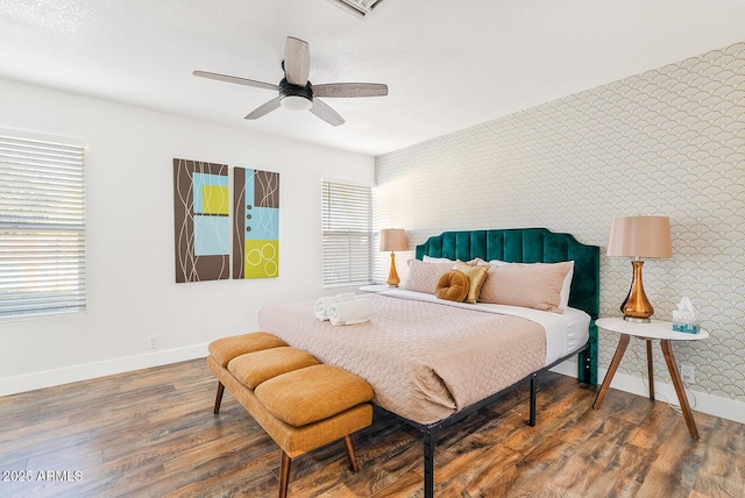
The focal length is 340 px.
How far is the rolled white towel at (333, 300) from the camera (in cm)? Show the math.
Edges: (319, 320), (353, 292)
Physical size ≈ 32.2 cm
Apparent size = √((353 − 319)² + (320 − 292)²) = 44 px
Depth = focal length × physical size / apparent size = 340 × 32.2 / 44 = 248.8 cm
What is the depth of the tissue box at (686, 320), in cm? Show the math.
Edges: (672, 323), (699, 323)
Physical size ≈ 18.2 cm
Apparent size = 699 − 672 = 27 px
Depth = focal length × physical size / apparent size = 340 × 18.2 / 27 = 229.2 cm
